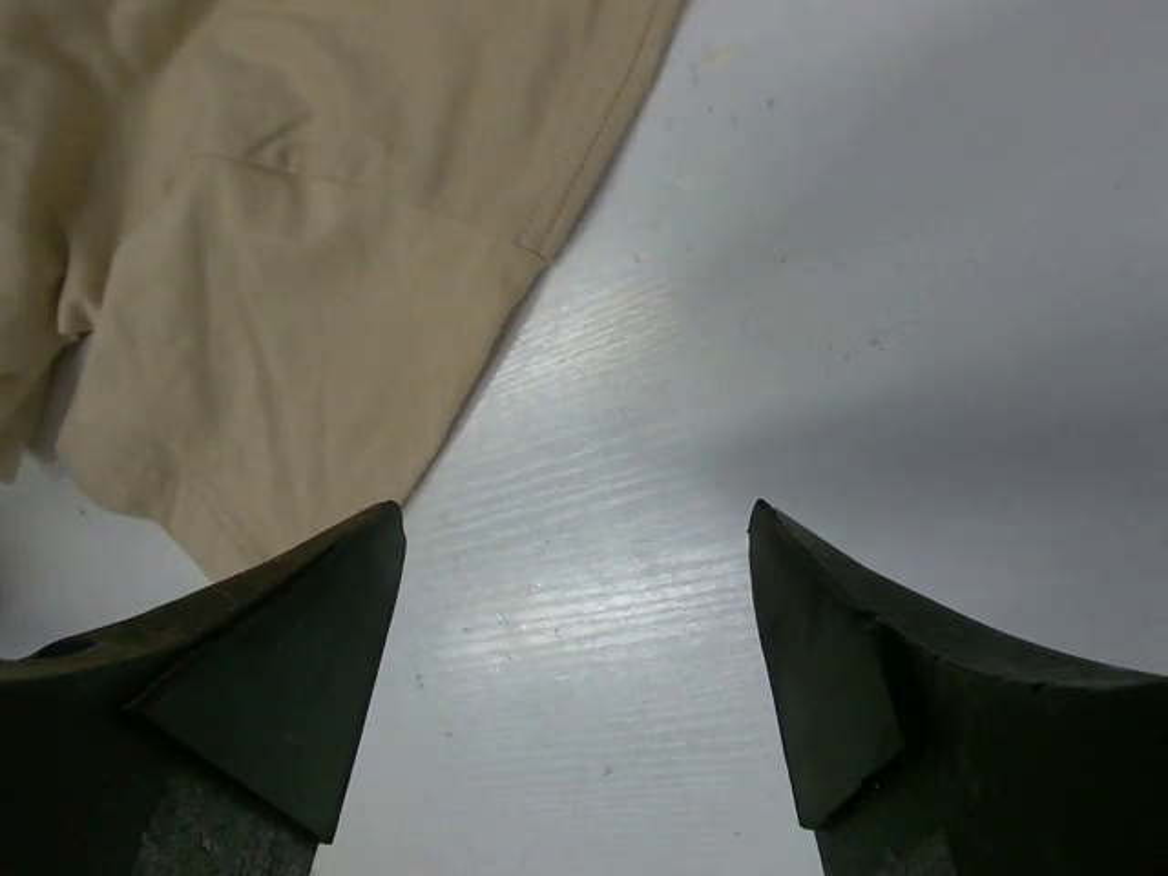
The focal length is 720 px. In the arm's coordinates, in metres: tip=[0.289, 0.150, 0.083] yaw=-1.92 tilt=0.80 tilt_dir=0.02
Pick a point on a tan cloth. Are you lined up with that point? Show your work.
Tan cloth: at (294, 205)
Spot straight below the gripper: (667, 463)
Error right in the picture ~ -0.129 m
Error up in the picture ~ 0.082 m
Picture right, in the arm's axes = (cos(yaw), sin(yaw)) = (cos(-1.92), sin(-1.92)) = (-0.342, -0.940)
Picture up, in the arm's axes = (-sin(yaw), cos(yaw)) = (0.940, -0.342)
Move = error right * picture right + error up * picture up = -0.129 * (-0.342, -0.940) + 0.082 * (0.940, -0.342) = (0.121, 0.093) m
New position = tip + move = (0.289, 0.150) + (0.121, 0.093) = (0.410, 0.243) m
Length of the move = sqrt(0.121**2 + 0.093**2) = 0.153 m
Lined up (within 0.02 m)? 0.153 >= 0.02, so no
